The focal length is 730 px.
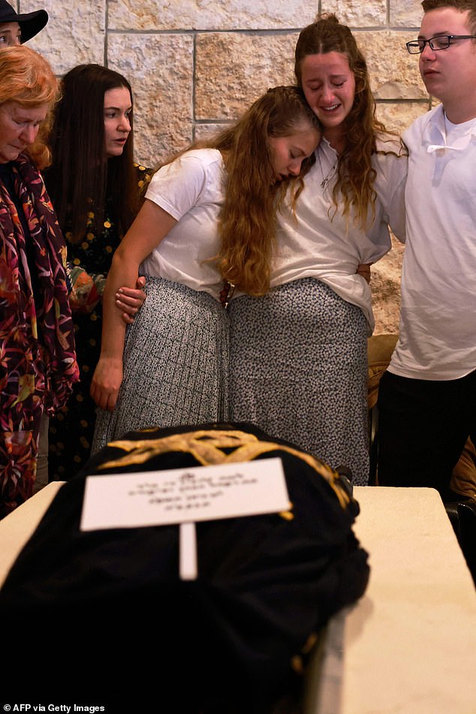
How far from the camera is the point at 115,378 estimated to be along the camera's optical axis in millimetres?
2041

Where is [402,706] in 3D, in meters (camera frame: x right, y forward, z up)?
(0.19, 0.82, -0.40)

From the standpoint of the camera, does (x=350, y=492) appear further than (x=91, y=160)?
No

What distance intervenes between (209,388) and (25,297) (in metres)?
0.56

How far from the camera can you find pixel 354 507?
109 cm

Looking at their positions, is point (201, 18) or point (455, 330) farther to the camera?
point (201, 18)

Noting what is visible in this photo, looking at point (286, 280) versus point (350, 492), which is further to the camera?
point (286, 280)

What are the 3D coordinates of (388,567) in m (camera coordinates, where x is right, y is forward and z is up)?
(0.24, 1.14, -0.33)

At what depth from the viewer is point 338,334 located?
212 cm

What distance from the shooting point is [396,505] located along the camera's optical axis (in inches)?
55.3

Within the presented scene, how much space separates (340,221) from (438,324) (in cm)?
42

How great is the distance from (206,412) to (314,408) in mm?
321

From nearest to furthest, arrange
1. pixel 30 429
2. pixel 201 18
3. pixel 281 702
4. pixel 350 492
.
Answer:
pixel 281 702
pixel 350 492
pixel 30 429
pixel 201 18

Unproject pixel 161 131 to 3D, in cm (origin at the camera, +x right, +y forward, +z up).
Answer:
(-32, 307, 95)

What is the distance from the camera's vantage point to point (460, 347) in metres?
2.01

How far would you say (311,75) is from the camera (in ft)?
6.77

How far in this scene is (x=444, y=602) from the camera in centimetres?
103

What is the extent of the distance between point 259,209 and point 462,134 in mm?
596

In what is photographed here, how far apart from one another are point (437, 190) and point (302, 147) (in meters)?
0.40

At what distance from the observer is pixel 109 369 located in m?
2.05

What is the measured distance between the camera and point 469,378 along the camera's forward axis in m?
2.01

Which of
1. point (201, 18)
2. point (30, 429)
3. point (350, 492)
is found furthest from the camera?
point (201, 18)

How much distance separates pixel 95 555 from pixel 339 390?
138 centimetres
